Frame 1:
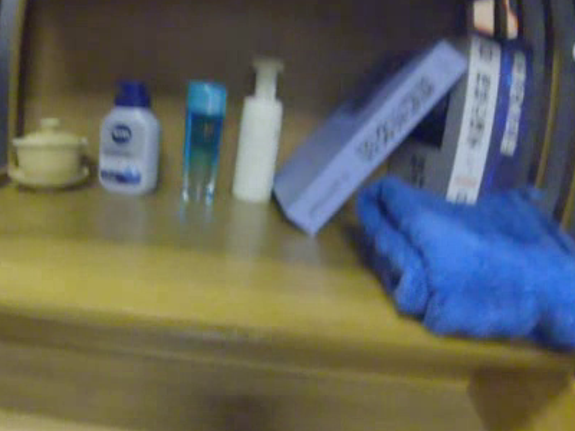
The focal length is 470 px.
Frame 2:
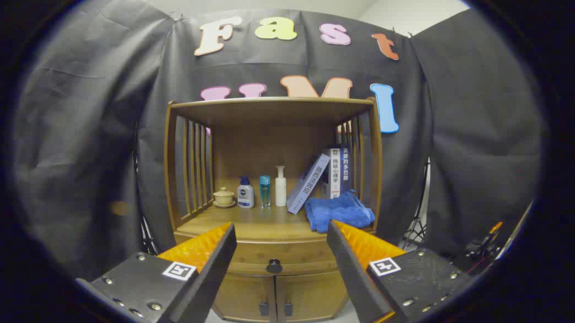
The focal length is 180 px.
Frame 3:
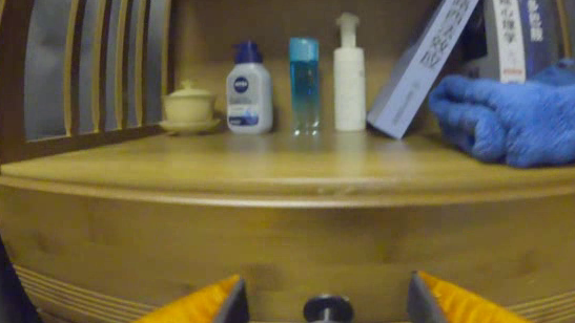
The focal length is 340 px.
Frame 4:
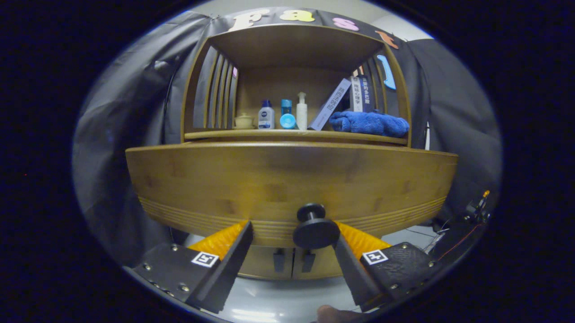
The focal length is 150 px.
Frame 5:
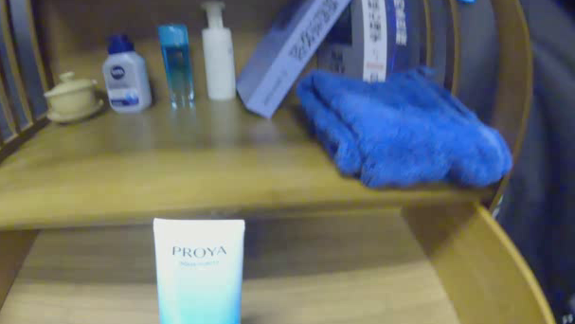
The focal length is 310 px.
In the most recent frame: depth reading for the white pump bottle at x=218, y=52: 42.7 centimetres
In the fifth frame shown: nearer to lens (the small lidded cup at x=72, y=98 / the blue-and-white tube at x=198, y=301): the blue-and-white tube
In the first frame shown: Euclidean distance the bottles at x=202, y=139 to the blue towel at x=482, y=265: 31.8 centimetres
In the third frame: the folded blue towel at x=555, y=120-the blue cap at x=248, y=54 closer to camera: the folded blue towel
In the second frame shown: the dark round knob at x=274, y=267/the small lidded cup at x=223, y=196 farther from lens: the small lidded cup
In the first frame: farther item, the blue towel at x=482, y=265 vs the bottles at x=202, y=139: the bottles
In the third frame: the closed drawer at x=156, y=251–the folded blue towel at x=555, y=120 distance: 24.8 centimetres
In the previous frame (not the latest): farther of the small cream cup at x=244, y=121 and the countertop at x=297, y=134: the small cream cup
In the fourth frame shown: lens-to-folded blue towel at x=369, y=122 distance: 27.3 centimetres
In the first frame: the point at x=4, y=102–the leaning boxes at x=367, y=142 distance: 40.8 centimetres
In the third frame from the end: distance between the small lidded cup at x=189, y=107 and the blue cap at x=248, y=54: 11.1 centimetres
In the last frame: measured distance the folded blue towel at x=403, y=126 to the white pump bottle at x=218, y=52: 30.8 centimetres
